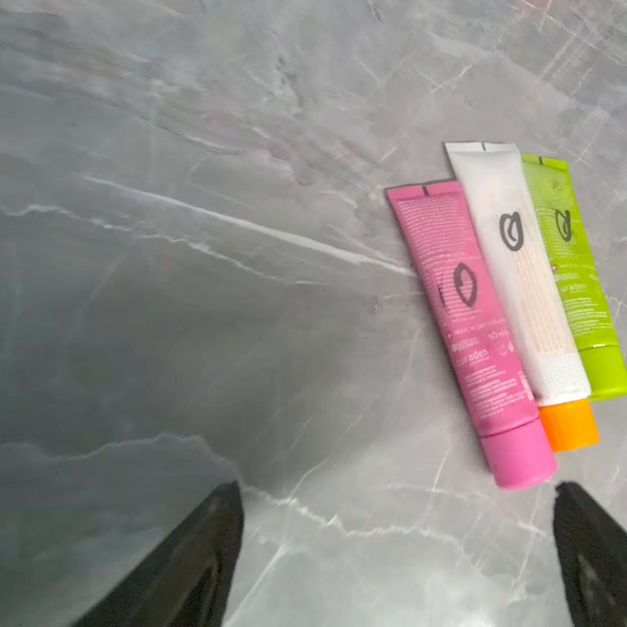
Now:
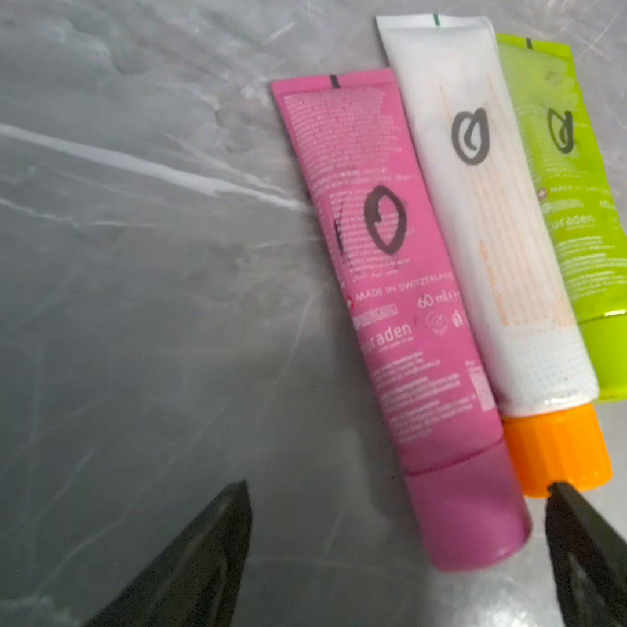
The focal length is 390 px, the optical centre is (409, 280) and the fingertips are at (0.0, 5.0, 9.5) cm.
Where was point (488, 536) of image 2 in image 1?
[533, 469]
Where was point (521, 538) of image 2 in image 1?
[550, 471]
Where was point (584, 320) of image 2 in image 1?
[581, 349]
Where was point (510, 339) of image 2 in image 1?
[542, 359]
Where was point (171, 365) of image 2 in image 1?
[344, 370]
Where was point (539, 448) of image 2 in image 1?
[558, 423]
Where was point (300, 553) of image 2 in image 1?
[422, 483]
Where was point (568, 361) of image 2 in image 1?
[574, 373]
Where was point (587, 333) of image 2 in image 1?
[583, 357]
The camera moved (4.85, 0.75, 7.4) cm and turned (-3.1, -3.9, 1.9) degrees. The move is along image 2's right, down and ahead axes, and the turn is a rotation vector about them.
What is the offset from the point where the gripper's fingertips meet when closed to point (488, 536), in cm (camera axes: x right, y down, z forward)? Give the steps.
Same point in image 1: (533, 469)
Lens distortion: small
Corrected for the turn = (533, 469) rotated by (3.1, 3.9, -1.9) degrees = (565, 443)
Shift in y = 443 - 536 = -93 px
Pixels from centre = 443 - 280 = 163 px
Depth = (focal length * move down - pixels from centre * move ahead) / shift = (390 * 0.75 - 163 * 7.4) / (-93) = (292.5 - 1206.2) / (-93) = -913.7 / (-93) = 9.8 cm
Right of the camera ~ 2.0 cm
Down from the camera ~ 6.1 cm
Offset = (right, down, depth) - fingertips = (2.0, 6.1, 9.8) - (0.0, 5.0, 9.5) = (2.0, 1.1, 0.3) cm
Between the fingers? maybe
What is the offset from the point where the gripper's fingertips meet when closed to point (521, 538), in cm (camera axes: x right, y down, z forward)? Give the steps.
Same point in image 1: (550, 471)
Lens distortion: small
Corrected for the turn = (550, 471) rotated by (3.1, 3.9, -1.9) degrees = (583, 445)
Shift in y = 445 - 538 = -93 px
Pixels from centre = 445 - 280 = 165 px
Depth = (focal length * move down - pixels from centre * move ahead) / shift = (390 * 0.75 - 165 * 7.4) / (-93) = (292.5 - 1221) / (-93) = -928.5 / (-93) = 10.0 cm
Right of the camera ~ 2.9 cm
Down from the camera ~ 6.2 cm
Offset = (right, down, depth) - fingertips = (2.9, 6.2, 10.0) - (0.0, 5.0, 9.5) = (2.9, 1.2, 0.5) cm
Between the fingers? maybe
